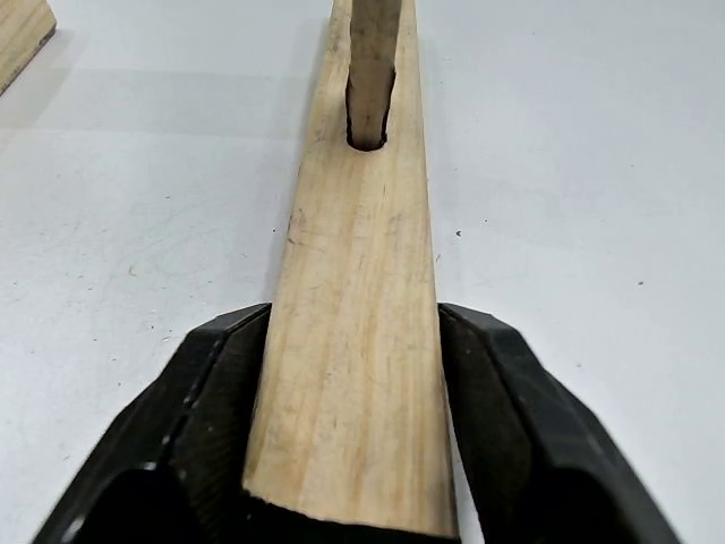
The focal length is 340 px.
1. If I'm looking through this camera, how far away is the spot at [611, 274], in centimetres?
11.9 centimetres.
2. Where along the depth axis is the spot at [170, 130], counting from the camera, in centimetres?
14.0 centimetres.
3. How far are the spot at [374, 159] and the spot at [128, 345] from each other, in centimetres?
9.4 centimetres.
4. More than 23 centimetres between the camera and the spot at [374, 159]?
No.
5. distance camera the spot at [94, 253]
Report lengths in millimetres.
114 millimetres.
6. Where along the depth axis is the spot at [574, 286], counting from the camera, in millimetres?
116 millimetres.
